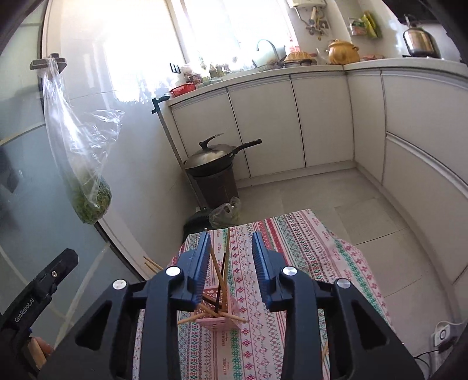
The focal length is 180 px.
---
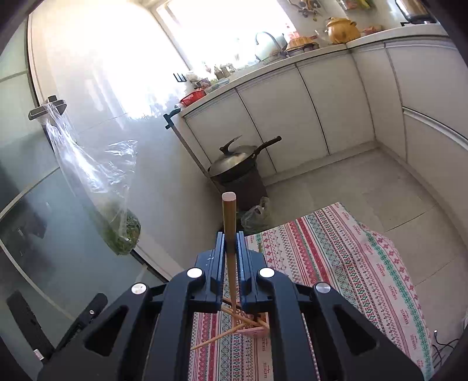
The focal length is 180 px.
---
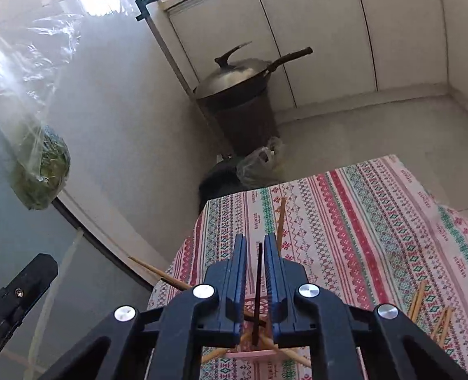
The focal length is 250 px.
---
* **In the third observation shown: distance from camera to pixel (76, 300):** 337 mm
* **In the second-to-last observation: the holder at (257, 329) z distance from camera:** 267 mm
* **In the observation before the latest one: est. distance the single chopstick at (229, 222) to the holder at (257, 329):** 292 mm
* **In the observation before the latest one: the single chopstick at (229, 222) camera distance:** 107 mm
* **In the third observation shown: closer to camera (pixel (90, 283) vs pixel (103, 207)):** pixel (90, 283)
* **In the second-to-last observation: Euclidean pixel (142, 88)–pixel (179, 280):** 1081 mm
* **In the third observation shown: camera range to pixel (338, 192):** 457 mm
